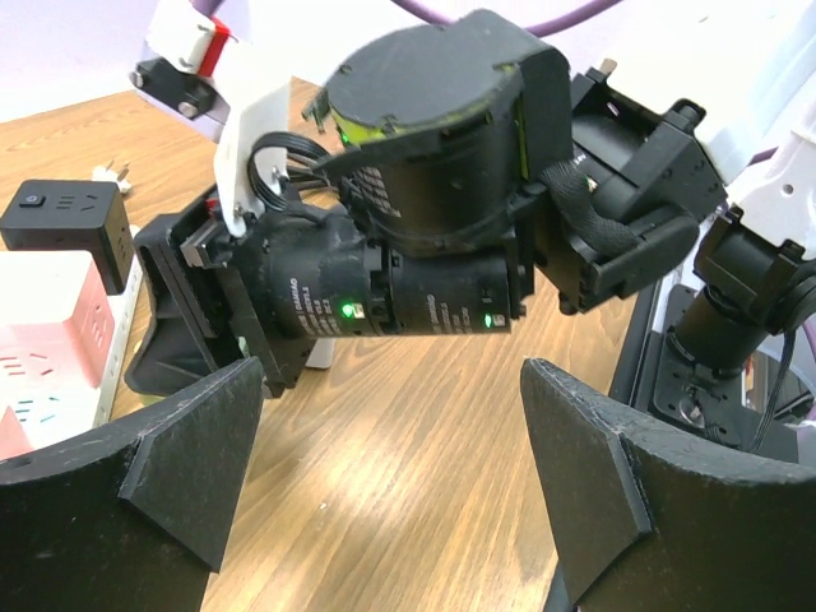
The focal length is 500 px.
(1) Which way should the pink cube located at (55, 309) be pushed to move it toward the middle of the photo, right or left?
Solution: right
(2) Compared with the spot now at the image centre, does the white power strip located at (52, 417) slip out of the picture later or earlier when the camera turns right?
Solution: earlier
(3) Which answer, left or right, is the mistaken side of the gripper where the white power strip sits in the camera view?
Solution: right
